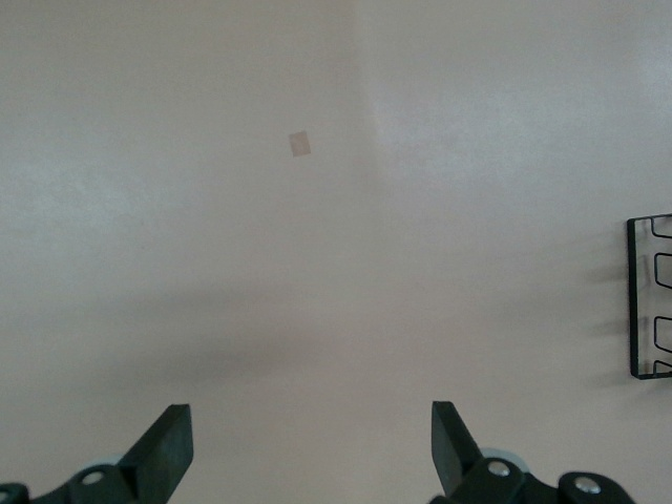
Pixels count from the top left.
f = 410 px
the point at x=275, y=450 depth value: 583mm.
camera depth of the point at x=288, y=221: 546mm.
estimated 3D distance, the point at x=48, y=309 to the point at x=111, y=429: 192mm.
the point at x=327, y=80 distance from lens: 525mm.
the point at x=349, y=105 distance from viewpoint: 529mm.
